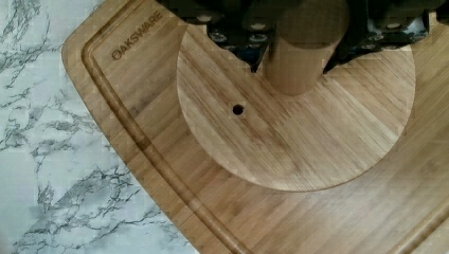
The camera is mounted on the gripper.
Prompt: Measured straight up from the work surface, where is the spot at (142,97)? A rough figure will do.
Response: It's 2cm up.

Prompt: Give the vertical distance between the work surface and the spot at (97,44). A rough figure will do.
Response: It's 2cm up.

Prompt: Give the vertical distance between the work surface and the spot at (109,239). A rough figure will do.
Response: Its height is 0cm.

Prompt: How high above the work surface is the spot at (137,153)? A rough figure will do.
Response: Its height is 2cm.

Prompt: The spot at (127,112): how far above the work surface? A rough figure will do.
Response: Its height is 2cm.

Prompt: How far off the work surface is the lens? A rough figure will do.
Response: It's 25cm up.

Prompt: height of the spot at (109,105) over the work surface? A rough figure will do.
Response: It's 2cm up.

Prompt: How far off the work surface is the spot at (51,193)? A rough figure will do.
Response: Its height is 0cm.

